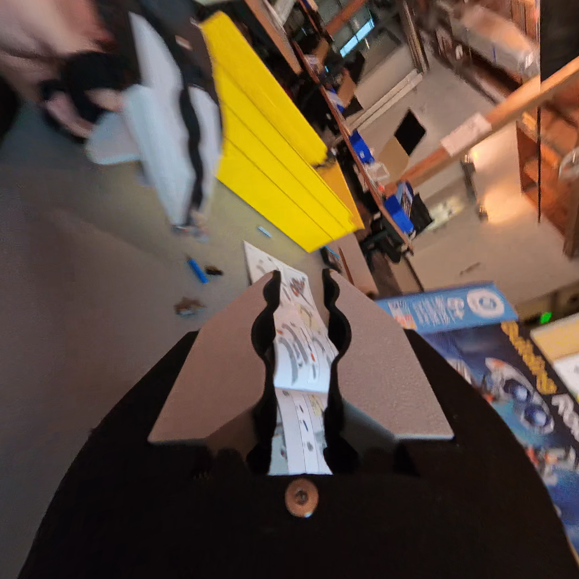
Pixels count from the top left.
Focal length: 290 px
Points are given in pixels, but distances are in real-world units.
Tell me how far it is between pixel (176, 19) and pixel (374, 259).
I'd say 4533 millimetres.
Tell me how far it is between pixel (156, 175) and pixel (530, 452).
I'd say 381 millimetres.
Tell me how far it is between pixel (303, 20) and pixel (24, 185).
I'd say 6536 millimetres.
I want the one farther from the camera, pixel (303, 20) or pixel (530, 452).
Probably pixel (303, 20).
Okay, pixel (156, 175) versus pixel (24, 185): which one's closer to the camera?
It's pixel (156, 175).
